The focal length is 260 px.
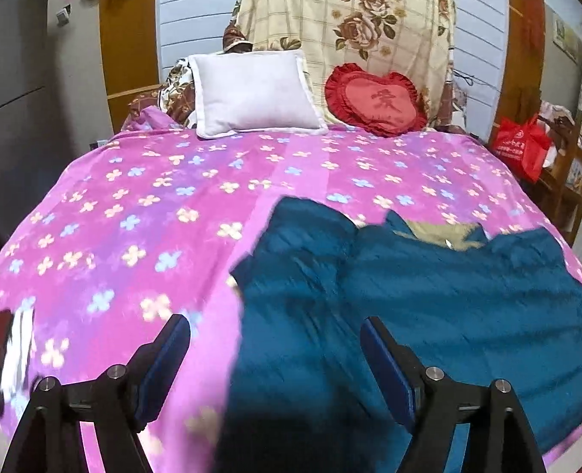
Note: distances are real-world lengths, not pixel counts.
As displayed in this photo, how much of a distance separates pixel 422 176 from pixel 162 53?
122.0cm

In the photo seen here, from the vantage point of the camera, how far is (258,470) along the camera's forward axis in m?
0.117

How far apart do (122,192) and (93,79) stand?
1.151 metres

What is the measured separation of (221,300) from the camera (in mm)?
281

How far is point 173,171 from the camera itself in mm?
532

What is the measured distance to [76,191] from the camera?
0.462 meters

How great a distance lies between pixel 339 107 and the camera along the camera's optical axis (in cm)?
97.0

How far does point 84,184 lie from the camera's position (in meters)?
0.478

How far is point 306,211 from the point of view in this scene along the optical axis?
29.7 centimetres

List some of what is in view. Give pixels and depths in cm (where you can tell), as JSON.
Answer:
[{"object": "red bag", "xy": [520, 143]}, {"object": "white pillow", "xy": [254, 91], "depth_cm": 74.5}, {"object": "pink flowered cover", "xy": [128, 213], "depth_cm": 40.4}, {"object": "floral blanket", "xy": [346, 20]}, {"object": "red heart cushion", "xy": [376, 100], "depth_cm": 94.0}]

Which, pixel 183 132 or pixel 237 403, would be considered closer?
pixel 237 403

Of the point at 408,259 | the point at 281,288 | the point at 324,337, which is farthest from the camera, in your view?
the point at 408,259

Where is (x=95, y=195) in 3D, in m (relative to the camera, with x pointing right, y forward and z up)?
(-0.418, 0.452, 0.098)

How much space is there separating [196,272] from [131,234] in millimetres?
150

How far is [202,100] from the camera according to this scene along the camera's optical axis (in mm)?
730

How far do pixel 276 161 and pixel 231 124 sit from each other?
0.256 metres

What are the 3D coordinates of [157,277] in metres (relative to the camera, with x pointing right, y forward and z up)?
(-0.168, 0.299, -0.050)

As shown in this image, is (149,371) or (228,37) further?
(228,37)
